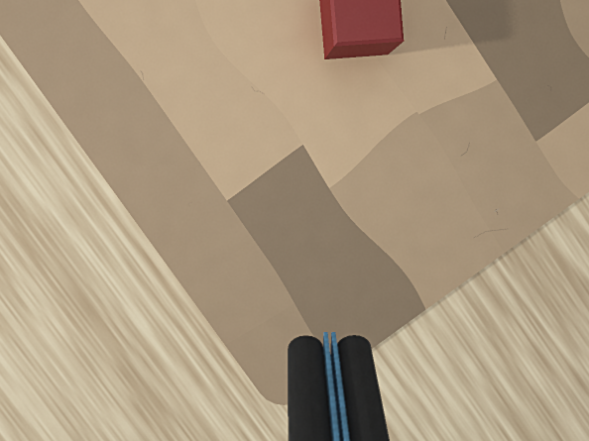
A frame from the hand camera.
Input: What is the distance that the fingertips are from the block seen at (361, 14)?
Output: It measures 14.7 centimetres.
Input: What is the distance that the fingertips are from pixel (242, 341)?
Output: It measures 13.1 centimetres.
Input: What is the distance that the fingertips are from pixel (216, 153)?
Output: It measures 14.0 centimetres.
